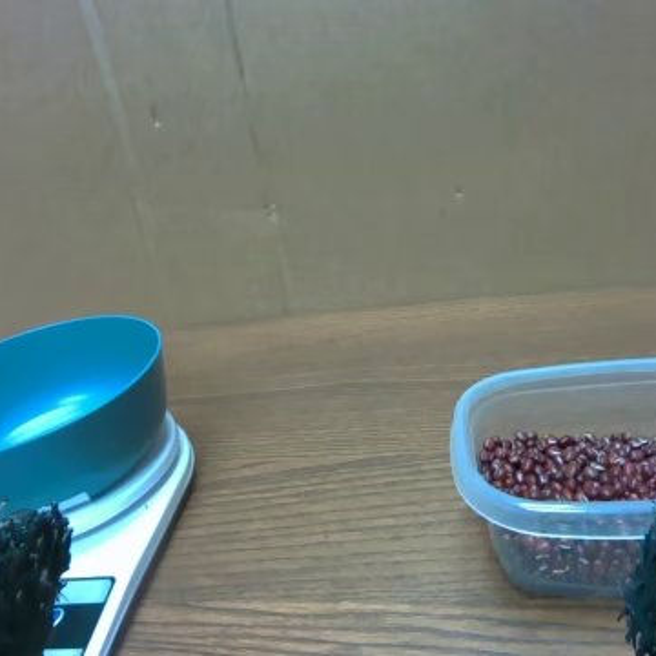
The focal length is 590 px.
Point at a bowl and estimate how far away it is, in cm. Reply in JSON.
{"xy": [4, 409], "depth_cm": 42.5}
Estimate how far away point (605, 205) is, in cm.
56.7
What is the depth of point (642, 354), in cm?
47.4
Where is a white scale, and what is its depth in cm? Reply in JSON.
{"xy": [121, 520], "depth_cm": 35.2}
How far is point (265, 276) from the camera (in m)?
0.642
